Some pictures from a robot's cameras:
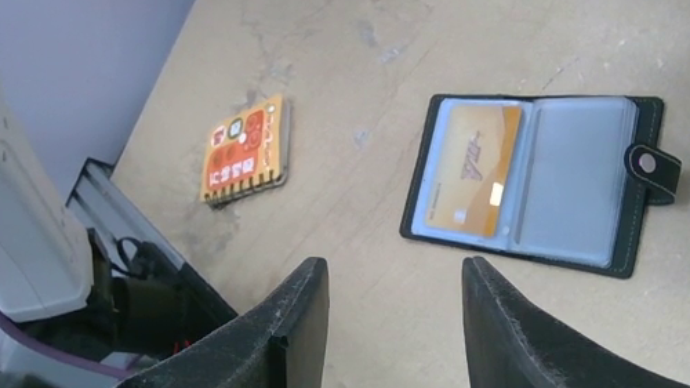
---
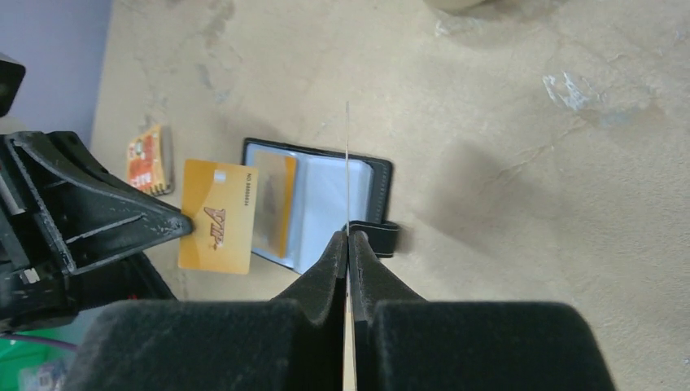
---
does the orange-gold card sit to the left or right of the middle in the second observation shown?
Left
